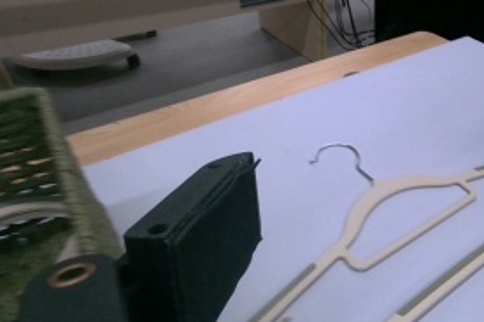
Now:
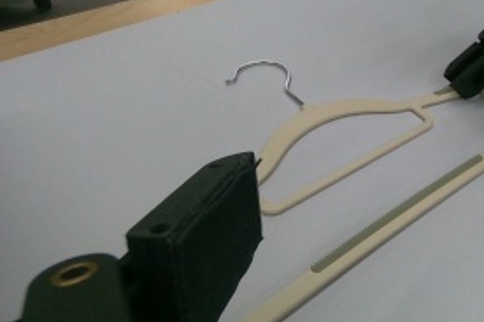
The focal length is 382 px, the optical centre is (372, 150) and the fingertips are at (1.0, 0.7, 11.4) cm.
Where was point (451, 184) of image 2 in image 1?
out of view
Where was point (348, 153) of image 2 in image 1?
[411, 221]
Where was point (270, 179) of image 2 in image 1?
[356, 242]
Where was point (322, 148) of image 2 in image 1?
[391, 217]
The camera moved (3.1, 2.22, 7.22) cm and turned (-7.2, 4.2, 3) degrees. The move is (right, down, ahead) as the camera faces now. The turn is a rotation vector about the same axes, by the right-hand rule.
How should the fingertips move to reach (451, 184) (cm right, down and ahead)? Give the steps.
Match in image 1: out of view, so can't triangulate
Estimated depth ≈ 26.5 cm
Right of the camera = (x - centre x) · depth / focal length = (451 - 372) · 26.5 / 382 = 5.5 cm
Down from the camera = (y - centre y) · depth / focal length = (184 - 150) · 26.5 / 382 = 2.4 cm
Offset = (right, down, depth) - fingertips = (5.5, 2.4, 26.5) - (1.0, 0.7, 11.4) = (4.5, 1.7, 15.1) cm
Between the fingers? no
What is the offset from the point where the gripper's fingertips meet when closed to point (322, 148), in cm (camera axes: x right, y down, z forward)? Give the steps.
Match in image 1: (391, 217)
Lens distortion: small
With the camera's turn undone = (391, 217) rotated by (7.2, -4.2, -3) degrees = (365, 168)
Parallax in x = 365 - 322 = 43 px
Pixels from centre = 365 - 372 = -7 px
Depth = (focal length · move right - pixels from centre · move ahead) / parallax = (382 · 3.1 - (-7) · 7.22) / 43 = (1184.2 - (-50.54)) / 43 = 1234.74 / 43 = 28.7 cm
Right of the camera = (x - centre x) · depth / focal length = (322 - 372) · 28.7 / 382 = -3.8 cm
Down from the camera = (y - centre y) · depth / focal length = (148 - 150) · 28.7 / 382 = -0.2 cm
Offset = (right, down, depth) - fingertips = (-3.8, -0.2, 28.7) - (1.0, 0.7, 11.4) = (-4.8, -0.9, 17.3) cm
Between the fingers? no
